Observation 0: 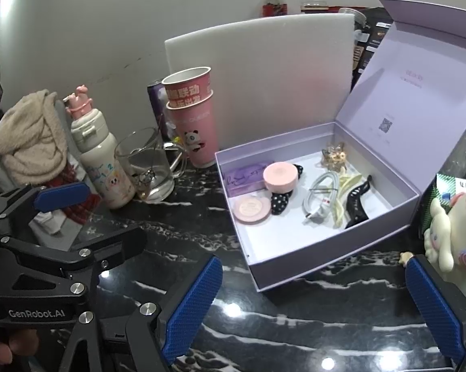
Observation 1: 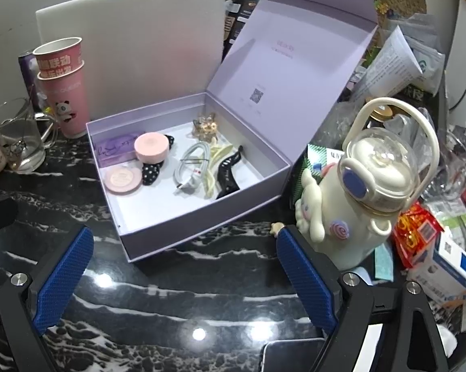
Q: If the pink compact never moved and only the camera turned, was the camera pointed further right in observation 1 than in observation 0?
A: yes
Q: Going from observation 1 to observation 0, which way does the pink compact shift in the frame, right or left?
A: right
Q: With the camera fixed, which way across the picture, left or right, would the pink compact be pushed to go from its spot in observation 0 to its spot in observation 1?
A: left
